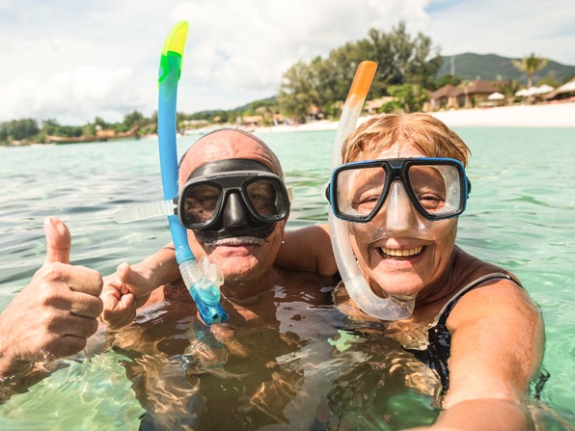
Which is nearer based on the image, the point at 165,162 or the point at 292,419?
the point at 292,419

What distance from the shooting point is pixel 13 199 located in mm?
8721

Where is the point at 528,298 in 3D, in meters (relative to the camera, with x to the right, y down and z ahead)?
(0.93, 0.32, 1.87)

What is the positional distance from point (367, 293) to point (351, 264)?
148 millimetres

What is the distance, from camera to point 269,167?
2354 mm

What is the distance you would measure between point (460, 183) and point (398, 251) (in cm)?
36

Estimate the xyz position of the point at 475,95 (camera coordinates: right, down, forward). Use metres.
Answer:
(17.18, -10.96, 44.06)

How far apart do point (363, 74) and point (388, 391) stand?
1381mm

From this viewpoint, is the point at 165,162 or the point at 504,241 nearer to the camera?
the point at 165,162

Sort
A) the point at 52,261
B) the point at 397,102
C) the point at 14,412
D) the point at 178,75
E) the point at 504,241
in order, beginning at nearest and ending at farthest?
1. the point at 52,261
2. the point at 14,412
3. the point at 178,75
4. the point at 504,241
5. the point at 397,102

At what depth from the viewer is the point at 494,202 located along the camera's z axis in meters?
6.23

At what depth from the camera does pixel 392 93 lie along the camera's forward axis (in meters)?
44.8

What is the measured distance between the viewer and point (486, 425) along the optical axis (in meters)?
1.20

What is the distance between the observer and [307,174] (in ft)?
33.4

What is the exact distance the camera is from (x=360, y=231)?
6.70 ft

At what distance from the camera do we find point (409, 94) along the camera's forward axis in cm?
3891

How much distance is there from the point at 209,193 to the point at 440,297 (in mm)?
1155

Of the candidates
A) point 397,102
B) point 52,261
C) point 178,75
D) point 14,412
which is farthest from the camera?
point 397,102

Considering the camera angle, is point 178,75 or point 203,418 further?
point 178,75

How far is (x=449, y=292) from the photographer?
2135 mm

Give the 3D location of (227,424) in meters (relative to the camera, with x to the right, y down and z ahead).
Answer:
(-0.21, 0.74, 1.67)

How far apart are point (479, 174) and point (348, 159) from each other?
7.45 metres

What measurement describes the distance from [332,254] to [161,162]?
3.58ft
